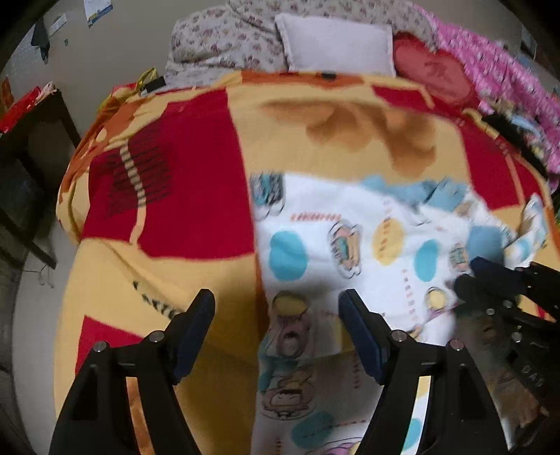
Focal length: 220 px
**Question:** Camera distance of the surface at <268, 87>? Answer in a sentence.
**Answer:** Relative to the camera, the surface at <268, 87> sits at a depth of 28cm.

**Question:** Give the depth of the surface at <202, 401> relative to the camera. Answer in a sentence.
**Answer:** The photo places the surface at <202, 401> at a depth of 10cm.

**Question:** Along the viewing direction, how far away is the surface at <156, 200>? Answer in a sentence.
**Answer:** The camera sees the surface at <156, 200> at a depth of 19cm.

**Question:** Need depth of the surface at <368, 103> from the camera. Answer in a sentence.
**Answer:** In camera coordinates, the surface at <368, 103> has a depth of 17cm.

